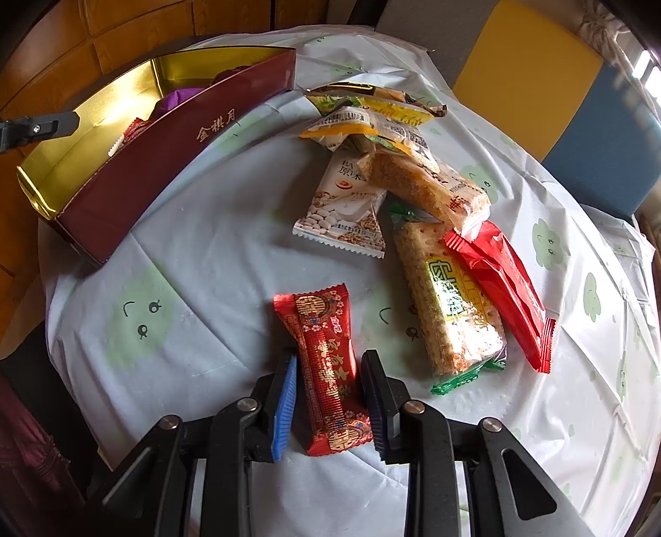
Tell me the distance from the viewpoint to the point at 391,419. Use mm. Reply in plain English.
Along the camera's viewing axis, the point at 391,419 is 70 mm out.
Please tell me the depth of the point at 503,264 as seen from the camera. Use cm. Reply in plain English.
The depth of the point at 503,264 is 12.7 cm.
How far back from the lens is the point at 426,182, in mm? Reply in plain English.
Along the camera's viewing axis, the point at 426,182 is 130 mm out.
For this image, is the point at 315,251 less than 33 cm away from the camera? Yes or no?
Yes.
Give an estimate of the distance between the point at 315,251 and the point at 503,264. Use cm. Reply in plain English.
The direct distance between the point at 315,251 and the point at 503,264 works out to 11.0 cm.
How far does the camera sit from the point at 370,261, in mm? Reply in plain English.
Looking through the camera, the point at 370,261 is about 149 mm away.
